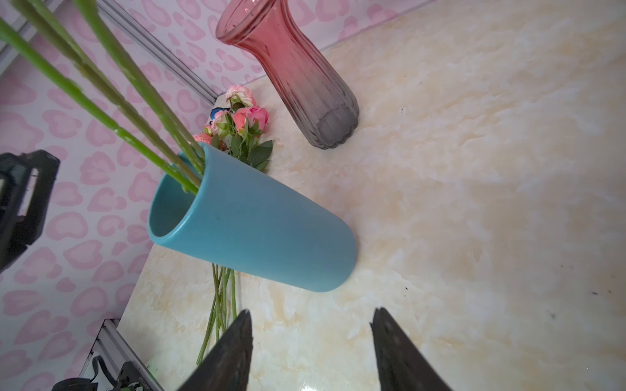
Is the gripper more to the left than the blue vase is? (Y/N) N.
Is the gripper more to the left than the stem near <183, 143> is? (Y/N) N.
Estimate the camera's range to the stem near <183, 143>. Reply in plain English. It's 0.137 meters away.
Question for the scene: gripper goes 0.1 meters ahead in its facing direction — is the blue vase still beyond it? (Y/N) N.
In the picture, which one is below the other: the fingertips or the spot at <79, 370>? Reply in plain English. In the picture, the spot at <79, 370> is below the fingertips.
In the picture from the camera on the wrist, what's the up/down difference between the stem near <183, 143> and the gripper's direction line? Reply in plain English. 0.054 meters up in the tool frame.
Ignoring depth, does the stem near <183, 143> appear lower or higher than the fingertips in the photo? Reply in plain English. The stem near <183, 143> is higher in the photo.
